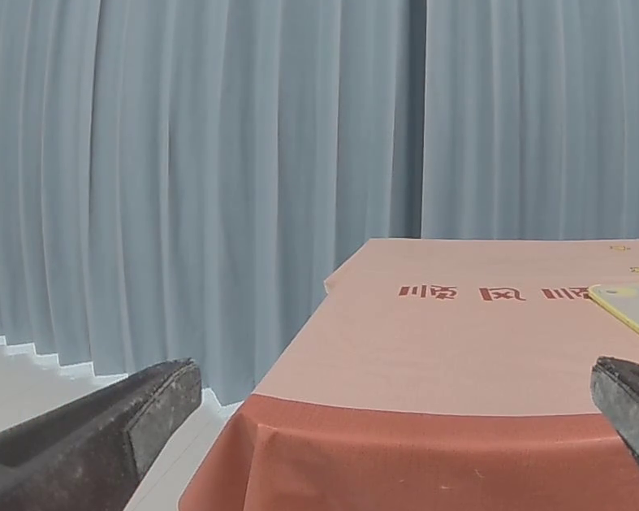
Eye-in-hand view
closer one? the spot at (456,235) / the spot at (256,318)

the spot at (456,235)

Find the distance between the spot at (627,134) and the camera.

approx. 1023 mm

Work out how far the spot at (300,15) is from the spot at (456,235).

approx. 855 mm

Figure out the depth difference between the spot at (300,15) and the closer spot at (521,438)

approx. 990 mm

